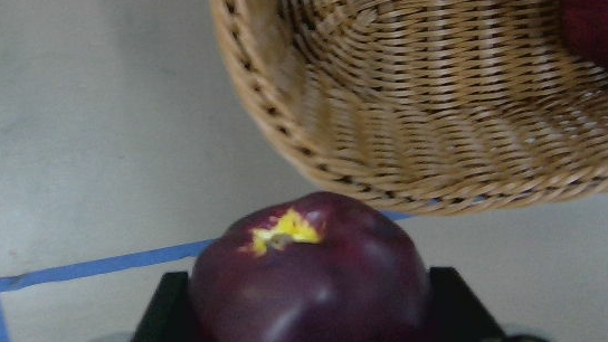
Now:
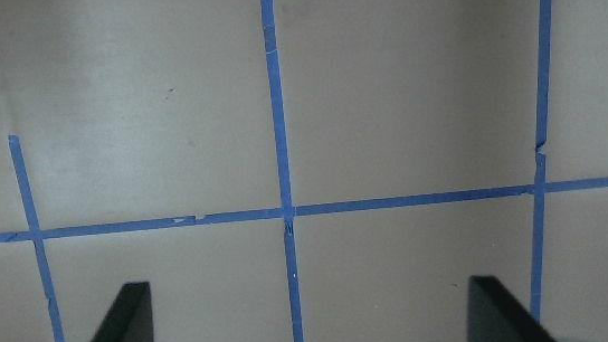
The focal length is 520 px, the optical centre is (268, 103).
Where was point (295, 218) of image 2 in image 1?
out of view
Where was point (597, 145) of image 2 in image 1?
out of view
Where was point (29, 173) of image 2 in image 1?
out of view
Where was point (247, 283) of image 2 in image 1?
out of view
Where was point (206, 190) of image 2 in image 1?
out of view
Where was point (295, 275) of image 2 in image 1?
out of view
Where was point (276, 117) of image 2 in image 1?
out of view
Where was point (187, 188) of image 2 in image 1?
out of view
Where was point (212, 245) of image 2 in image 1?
out of view
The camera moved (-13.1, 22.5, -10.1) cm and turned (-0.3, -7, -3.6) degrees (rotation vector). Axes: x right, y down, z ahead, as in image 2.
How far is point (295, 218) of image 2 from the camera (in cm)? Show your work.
In image 1: out of view, so can't triangulate
Depth ≈ 49.6 cm
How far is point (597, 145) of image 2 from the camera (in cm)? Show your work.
In image 1: out of view, so can't triangulate
Depth ≈ 47.5 cm
